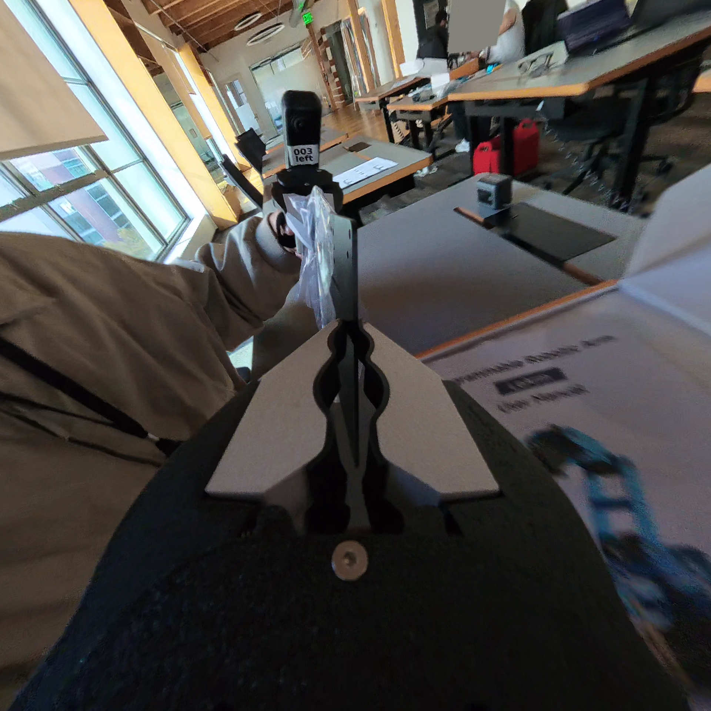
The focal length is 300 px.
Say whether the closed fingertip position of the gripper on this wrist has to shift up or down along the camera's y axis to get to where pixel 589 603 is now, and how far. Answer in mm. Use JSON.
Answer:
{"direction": "down", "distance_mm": 55}

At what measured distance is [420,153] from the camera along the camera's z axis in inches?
49.85

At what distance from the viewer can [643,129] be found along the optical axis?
1355 millimetres

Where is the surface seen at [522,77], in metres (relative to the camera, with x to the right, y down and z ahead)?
(0.890, -1.479, 1.588)

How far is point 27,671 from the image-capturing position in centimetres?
20.5

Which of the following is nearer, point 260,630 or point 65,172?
point 260,630

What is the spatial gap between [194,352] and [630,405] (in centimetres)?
50.7

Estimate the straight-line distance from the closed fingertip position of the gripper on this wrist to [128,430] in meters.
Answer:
0.33

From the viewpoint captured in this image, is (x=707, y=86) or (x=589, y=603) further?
(x=707, y=86)

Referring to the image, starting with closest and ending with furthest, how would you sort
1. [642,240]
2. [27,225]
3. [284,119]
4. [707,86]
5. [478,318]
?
[642,240] < [284,119] < [478,318] < [707,86] < [27,225]

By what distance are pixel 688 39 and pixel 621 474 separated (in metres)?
1.89

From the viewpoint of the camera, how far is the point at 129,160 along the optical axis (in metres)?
3.65

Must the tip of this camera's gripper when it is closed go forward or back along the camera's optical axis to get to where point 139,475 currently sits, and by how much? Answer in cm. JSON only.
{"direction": "forward", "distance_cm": 17.1}

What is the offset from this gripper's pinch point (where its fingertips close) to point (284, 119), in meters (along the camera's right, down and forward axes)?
(-0.081, -0.257, 0.191)

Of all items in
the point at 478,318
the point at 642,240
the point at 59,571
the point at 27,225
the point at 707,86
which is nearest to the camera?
the point at 59,571

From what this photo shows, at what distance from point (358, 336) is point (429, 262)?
0.58 meters

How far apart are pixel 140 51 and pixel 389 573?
20.710 feet

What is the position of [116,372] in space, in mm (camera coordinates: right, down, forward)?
(-274, 20, 341)

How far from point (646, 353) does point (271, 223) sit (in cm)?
45.9

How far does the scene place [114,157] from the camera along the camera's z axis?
3.41 metres

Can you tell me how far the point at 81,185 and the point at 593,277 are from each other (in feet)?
12.60

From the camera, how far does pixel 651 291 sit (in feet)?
1.00

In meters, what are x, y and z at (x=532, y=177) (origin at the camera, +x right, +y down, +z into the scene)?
(1.435, -1.447, 2.421)

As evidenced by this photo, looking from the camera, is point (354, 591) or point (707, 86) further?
point (707, 86)

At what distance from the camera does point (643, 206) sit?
5.548 ft

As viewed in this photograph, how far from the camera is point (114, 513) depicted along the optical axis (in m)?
0.28

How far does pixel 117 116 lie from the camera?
3701 mm
